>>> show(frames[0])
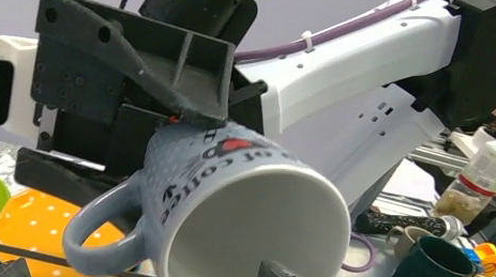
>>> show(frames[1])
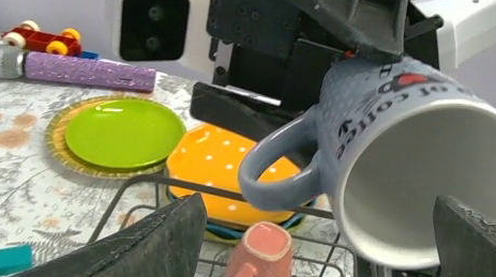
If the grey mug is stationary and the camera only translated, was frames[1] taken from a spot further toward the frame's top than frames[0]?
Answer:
no
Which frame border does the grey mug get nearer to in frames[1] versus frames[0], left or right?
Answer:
right
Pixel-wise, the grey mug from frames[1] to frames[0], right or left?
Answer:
left
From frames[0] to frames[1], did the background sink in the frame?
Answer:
no
